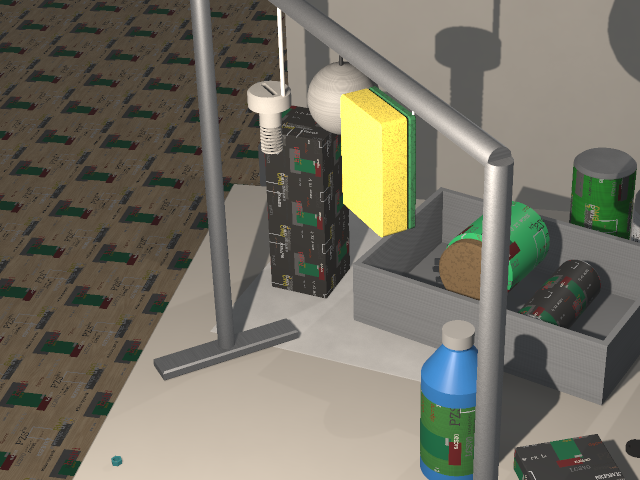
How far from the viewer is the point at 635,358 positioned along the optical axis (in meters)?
1.499

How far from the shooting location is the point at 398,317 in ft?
5.056

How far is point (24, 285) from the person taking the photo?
3.324 meters

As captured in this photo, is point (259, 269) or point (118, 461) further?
point (259, 269)

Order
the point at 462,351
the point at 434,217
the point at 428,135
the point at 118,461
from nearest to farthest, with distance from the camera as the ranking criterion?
the point at 462,351, the point at 118,461, the point at 434,217, the point at 428,135

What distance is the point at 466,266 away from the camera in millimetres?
1504

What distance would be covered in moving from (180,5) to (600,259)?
3402mm

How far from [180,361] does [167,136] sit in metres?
2.511

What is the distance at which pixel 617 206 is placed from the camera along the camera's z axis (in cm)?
165.0

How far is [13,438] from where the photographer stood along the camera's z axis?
2.839m

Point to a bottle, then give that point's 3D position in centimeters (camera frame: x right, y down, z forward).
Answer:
(449, 405), at (11.9, 15.2, 128.9)

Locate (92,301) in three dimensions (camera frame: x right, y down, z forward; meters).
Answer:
(-0.529, 0.143, 3.257)

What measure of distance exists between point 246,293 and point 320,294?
8.8 cm

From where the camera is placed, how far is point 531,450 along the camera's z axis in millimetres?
1341

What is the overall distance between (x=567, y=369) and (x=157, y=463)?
42.8 centimetres

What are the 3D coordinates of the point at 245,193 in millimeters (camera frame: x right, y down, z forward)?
(-98, -61, 1839)

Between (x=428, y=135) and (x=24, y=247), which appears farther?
(x=24, y=247)

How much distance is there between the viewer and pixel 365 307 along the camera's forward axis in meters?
1.562
